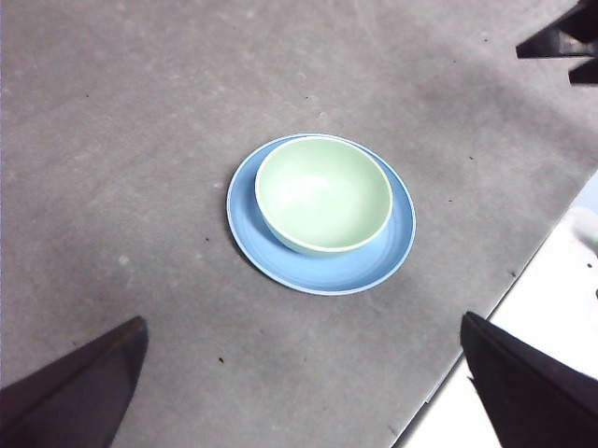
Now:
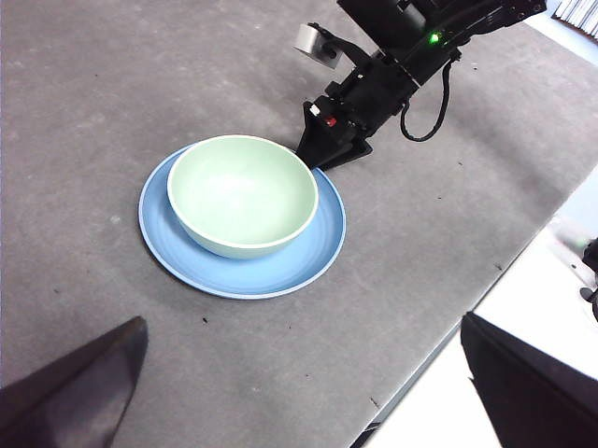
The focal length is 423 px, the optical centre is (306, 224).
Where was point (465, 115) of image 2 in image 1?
[475, 98]
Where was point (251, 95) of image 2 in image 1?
[249, 100]
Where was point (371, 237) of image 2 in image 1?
hidden
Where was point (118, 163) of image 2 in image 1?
[120, 197]
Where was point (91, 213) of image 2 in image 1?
[99, 256]
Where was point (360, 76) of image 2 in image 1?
moved
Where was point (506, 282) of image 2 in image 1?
[521, 288]
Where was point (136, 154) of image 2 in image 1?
[138, 184]
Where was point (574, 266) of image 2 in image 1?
[589, 265]
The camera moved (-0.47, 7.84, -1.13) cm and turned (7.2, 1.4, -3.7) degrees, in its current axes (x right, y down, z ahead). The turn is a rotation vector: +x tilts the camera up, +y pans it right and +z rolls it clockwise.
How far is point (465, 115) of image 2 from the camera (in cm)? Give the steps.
In image 1: (475, 98)
Lens distortion: small
With the camera's turn undone = (475, 98) rotated by (-7.2, -1.4, 3.7) degrees = (465, 165)
Shift in y = 165 - 115 = 50 px
Pixels from centre = 165 - 224 = -59 px
Depth = (focal length * move down - pixels from centre * move ahead) / shift = (423 * 7.84 - (-59) * (-1.13)) / 50 = (3316.32 - 66.67) / 50 = 3249.65 / 50 = 65.0 cm
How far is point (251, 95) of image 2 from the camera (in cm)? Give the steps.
In image 1: (249, 100)
Lens distortion: small
With the camera's turn undone = (249, 100) rotated by (-7.2, -1.4, 3.7) degrees = (246, 152)
Shift in y = 152 - 95 = 57 px
Pixels from centre = 152 - 224 = -72 px
Depth = (focal length * move down - pixels from centre * move ahead) / shift = (423 * 7.84 - (-72) * (-1.13)) / 57 = (3316.32 - 81.36) / 57 = 3234.96 / 57 = 56.8 cm
